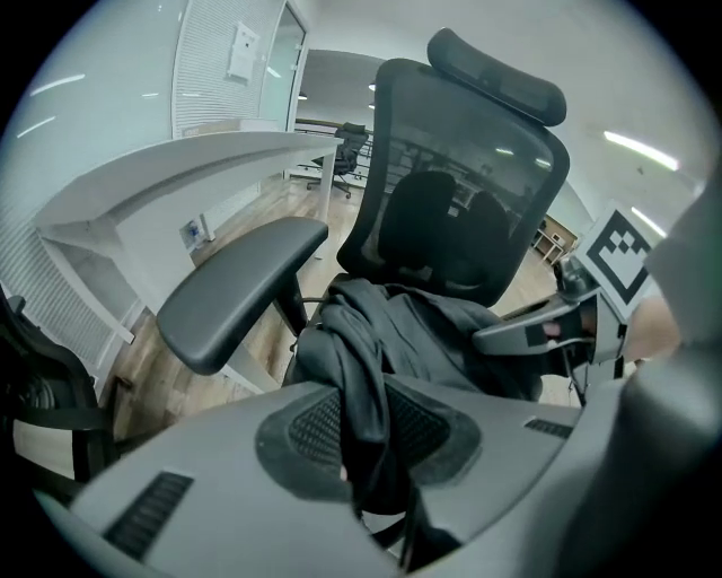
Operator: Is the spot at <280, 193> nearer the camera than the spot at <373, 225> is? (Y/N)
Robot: N
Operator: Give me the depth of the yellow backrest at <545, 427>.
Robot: I don't see the yellow backrest anywhere in the frame.
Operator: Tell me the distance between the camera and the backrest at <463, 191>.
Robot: The backrest at <463, 191> has a depth from the camera of 12.3 inches.
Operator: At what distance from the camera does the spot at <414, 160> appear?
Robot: The distance between the lens and the spot at <414, 160> is 11.8 inches.
